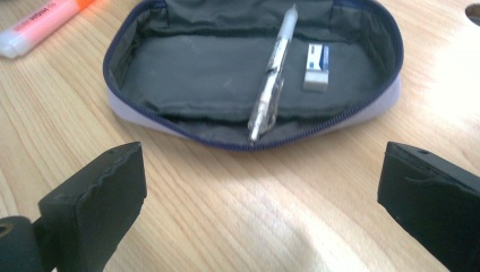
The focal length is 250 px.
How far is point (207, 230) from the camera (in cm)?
14.6
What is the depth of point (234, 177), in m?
0.163
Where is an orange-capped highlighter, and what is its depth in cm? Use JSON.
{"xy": [32, 30], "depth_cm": 21.7}
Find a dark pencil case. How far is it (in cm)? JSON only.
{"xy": [189, 52], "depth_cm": 20.8}
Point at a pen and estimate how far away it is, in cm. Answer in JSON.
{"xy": [262, 119], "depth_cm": 15.8}
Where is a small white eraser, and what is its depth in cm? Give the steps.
Location: (315, 82)
Endpoints: (305, 67), (327, 68)
Span in pixels = sqrt((327 - 305)^2 + (68 - 67)^2) = 22 px
Physical span ≈ 1.6 cm
Distance from the camera = focal length * physical span / span in pixels = 250 * 1.6 / 22 = 18.2 cm
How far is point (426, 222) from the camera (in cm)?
6.6
